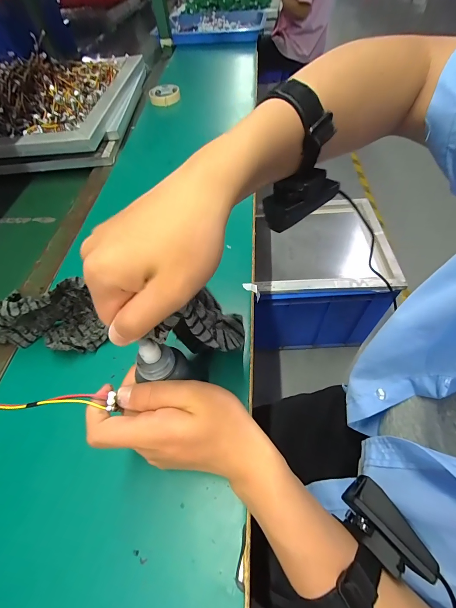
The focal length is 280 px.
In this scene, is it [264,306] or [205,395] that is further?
[264,306]

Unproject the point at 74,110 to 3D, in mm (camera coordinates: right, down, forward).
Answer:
(-342, -430, 619)

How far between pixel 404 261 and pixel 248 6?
1.425 meters

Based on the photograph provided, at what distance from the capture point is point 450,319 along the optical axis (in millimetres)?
233

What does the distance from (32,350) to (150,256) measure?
307 mm

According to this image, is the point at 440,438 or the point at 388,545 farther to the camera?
the point at 440,438

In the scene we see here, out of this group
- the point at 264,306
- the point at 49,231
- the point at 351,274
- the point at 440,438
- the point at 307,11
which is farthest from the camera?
the point at 307,11

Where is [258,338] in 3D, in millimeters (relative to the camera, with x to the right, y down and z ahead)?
(119, 133, 1078)

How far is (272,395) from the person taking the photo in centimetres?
119.6

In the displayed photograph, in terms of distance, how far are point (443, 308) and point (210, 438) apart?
223 millimetres

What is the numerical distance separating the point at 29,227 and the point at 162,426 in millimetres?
523

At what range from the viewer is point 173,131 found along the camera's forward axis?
795 millimetres

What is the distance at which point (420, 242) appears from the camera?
140.6cm

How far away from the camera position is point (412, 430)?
30.5 cm

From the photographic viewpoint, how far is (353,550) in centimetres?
21.1

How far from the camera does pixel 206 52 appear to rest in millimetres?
1030

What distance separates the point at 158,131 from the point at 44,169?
0.323m

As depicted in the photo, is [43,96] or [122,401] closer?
[122,401]

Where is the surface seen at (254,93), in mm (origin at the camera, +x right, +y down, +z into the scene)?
(74, -591, 783)

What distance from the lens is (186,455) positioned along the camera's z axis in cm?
20.7

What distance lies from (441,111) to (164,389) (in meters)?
0.317

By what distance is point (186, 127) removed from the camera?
0.807 meters

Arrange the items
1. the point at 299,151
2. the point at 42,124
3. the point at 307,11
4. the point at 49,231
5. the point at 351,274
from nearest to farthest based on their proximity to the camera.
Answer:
the point at 299,151 → the point at 49,231 → the point at 42,124 → the point at 351,274 → the point at 307,11
